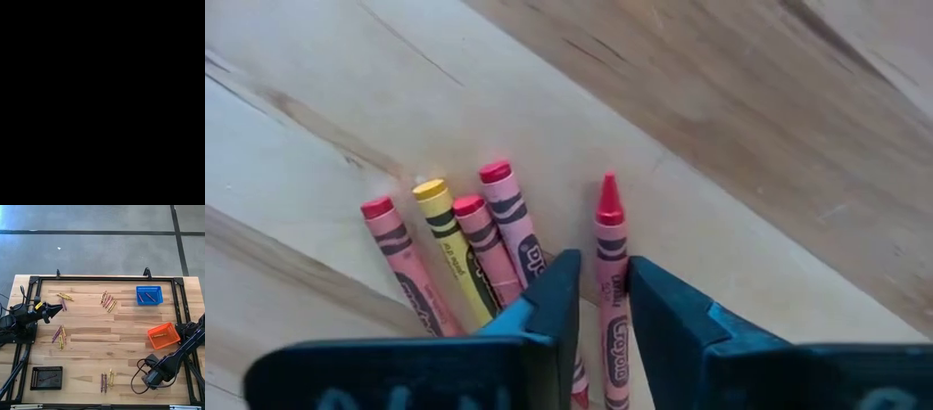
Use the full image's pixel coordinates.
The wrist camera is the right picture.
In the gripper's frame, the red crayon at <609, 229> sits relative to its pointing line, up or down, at 1.4 cm up.
